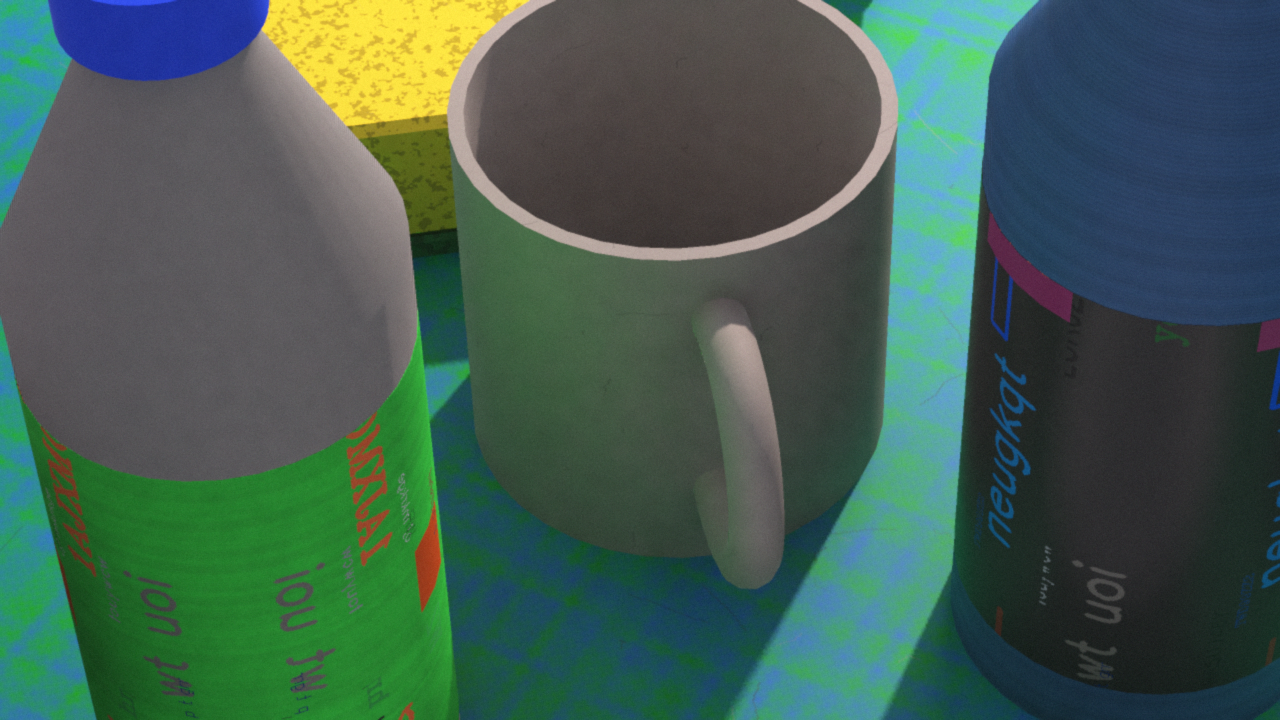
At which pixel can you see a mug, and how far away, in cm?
[681,324], 54.2 cm

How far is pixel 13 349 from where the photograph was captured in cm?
45.4

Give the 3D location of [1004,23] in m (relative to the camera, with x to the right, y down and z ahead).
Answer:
(0.083, -0.076, 0.697)

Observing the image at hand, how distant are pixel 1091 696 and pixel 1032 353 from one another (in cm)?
7.8

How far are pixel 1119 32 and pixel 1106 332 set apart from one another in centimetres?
4.9

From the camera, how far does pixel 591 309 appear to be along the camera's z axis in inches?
21.39

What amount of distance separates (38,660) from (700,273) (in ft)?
0.482

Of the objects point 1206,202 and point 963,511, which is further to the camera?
point 963,511

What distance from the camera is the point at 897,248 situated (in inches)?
25.43

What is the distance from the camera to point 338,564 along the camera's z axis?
47.2cm

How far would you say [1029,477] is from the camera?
518 millimetres

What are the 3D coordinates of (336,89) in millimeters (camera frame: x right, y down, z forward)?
(-62, -55, 628)

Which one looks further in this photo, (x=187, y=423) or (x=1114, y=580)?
(x=1114, y=580)

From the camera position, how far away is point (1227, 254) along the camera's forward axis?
46.6cm

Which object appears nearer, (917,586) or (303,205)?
(303,205)

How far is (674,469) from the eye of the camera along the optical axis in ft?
1.867

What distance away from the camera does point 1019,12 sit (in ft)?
2.297

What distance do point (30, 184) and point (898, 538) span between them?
209 mm
